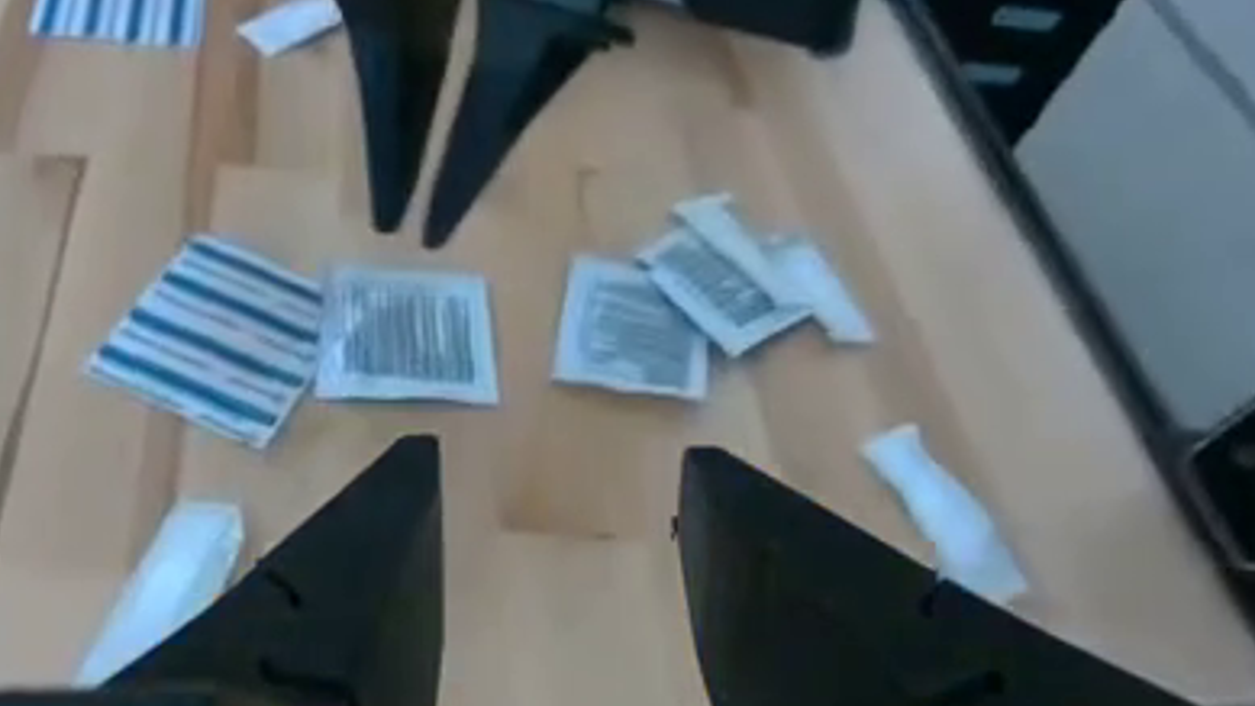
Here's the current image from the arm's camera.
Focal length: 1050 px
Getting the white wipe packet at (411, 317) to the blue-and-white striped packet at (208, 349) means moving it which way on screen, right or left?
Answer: left
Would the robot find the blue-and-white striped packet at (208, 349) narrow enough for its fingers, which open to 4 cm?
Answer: nope
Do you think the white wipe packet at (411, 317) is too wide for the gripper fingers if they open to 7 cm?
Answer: nope
